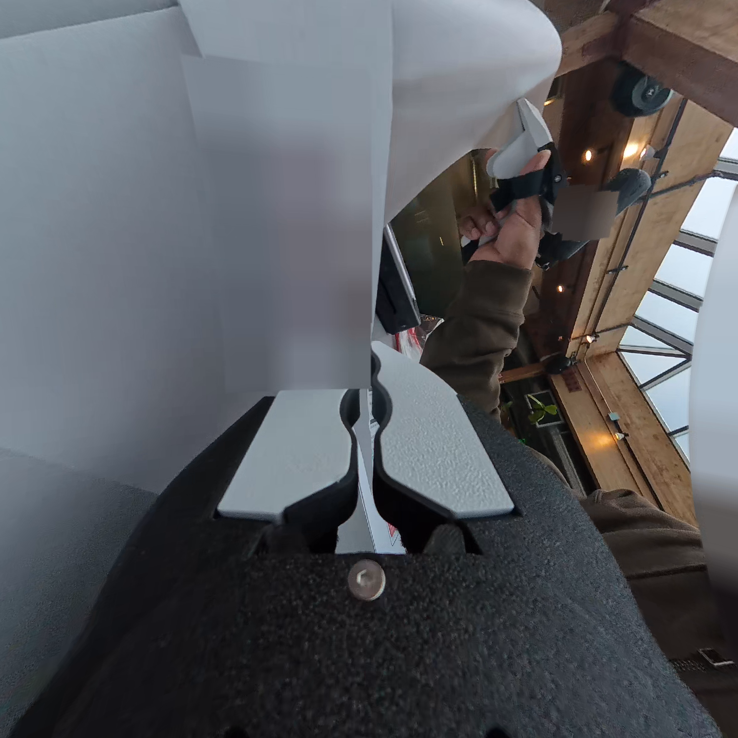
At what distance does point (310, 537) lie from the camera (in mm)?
71

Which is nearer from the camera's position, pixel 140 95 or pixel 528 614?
pixel 528 614

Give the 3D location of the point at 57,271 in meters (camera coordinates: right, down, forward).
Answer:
(-0.099, -0.031, 0.098)

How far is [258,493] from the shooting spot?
0.07 metres

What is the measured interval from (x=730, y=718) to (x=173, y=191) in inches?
16.13

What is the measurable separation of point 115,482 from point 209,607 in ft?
0.25

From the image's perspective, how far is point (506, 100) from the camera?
304 mm

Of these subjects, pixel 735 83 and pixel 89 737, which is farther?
pixel 735 83

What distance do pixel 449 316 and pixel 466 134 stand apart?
19.3cm

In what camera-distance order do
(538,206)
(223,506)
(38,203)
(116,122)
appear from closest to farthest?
(223,506)
(38,203)
(116,122)
(538,206)

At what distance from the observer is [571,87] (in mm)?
3371

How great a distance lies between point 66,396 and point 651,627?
369mm

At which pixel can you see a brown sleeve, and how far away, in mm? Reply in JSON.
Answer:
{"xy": [479, 319], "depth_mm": 376}

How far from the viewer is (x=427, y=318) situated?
2.159 feet

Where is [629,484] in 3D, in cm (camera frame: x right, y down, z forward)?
(395.3, 175.9, 470.0)

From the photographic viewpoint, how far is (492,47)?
25.0 centimetres

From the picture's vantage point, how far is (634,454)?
483.6 centimetres

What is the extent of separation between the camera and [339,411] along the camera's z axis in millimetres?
90
